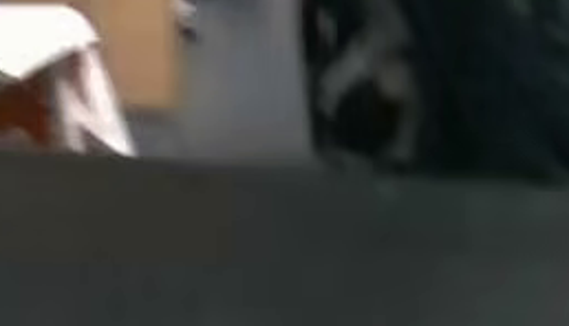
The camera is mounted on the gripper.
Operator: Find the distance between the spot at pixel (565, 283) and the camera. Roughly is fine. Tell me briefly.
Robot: Looks like 23 inches.
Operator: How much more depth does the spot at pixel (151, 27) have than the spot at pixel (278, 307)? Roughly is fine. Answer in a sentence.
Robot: The spot at pixel (151, 27) is farther by 80 inches.
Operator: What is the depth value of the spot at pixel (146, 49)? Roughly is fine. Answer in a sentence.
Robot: The camera is 102 inches from the spot at pixel (146, 49).
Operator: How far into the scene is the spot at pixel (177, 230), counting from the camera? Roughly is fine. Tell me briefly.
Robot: 26 inches, roughly.
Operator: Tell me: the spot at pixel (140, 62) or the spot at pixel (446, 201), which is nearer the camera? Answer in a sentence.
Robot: The spot at pixel (446, 201) is closer to the camera.
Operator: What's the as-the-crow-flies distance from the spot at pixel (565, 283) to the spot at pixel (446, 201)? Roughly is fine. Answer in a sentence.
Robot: My estimate is 6 inches.
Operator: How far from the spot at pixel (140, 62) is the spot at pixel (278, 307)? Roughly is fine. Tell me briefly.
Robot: approx 85 inches
